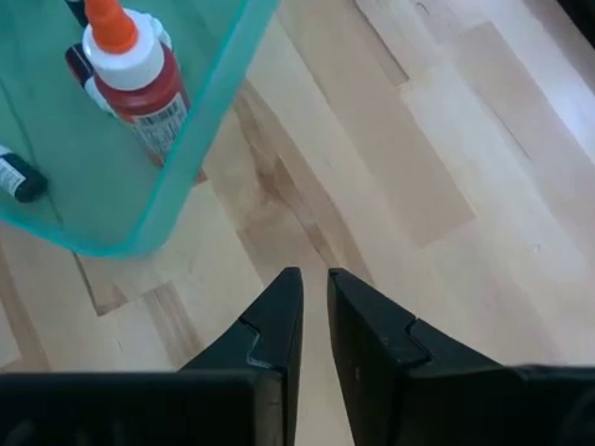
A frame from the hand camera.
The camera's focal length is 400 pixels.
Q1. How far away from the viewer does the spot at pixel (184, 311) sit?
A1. ~8.7 inches.

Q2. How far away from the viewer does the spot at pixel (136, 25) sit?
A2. ~5.8 inches.

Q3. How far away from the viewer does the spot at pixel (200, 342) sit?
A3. ~8.6 inches.

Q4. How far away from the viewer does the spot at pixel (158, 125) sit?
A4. ~7.1 inches.

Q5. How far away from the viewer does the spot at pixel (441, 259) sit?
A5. ~9.4 inches.

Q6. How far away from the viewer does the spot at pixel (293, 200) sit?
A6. ~9.5 inches.

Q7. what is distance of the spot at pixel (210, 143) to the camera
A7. ~9.4 inches.

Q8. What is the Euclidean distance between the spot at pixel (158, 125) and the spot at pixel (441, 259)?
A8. ~6.8 inches.

